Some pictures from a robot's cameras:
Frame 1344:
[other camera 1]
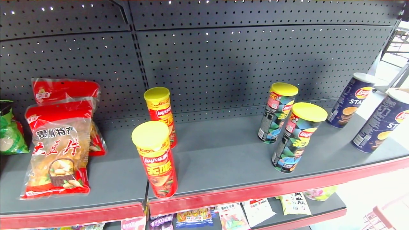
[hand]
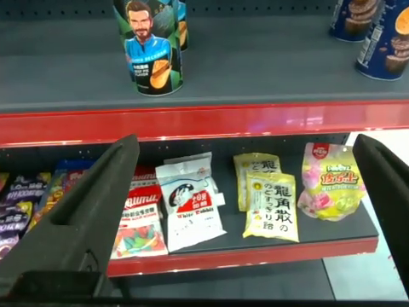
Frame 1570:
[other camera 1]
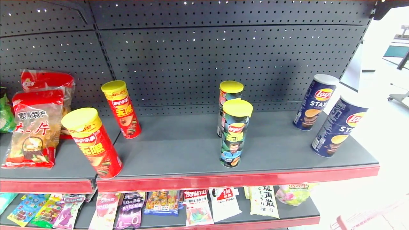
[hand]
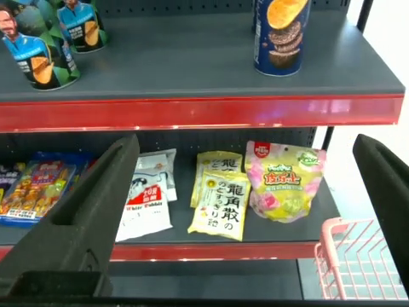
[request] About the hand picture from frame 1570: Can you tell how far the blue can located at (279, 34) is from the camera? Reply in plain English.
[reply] Somewhere near 0.345 meters.
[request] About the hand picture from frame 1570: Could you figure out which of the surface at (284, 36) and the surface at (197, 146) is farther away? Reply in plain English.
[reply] I'd go with the surface at (197, 146).
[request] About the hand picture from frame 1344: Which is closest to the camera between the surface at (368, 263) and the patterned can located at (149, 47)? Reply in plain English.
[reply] The patterned can located at (149, 47), it seems.
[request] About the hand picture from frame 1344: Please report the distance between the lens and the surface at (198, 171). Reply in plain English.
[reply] I'd estimate 0.737 meters.
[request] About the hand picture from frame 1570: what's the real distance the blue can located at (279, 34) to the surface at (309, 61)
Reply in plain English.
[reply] Best guess: 0.091 meters.
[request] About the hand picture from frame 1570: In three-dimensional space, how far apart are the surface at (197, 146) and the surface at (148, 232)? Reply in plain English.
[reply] roughly 0.291 meters
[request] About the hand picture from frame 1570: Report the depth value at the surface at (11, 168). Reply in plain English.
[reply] The depth is 0.876 meters.
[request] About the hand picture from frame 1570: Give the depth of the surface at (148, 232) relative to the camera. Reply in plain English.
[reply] It's about 0.690 meters away.
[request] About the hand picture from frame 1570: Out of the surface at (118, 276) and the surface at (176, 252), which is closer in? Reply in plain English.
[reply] It looks like the surface at (176, 252) is nearer.
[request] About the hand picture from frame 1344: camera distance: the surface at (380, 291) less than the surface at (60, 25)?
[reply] no
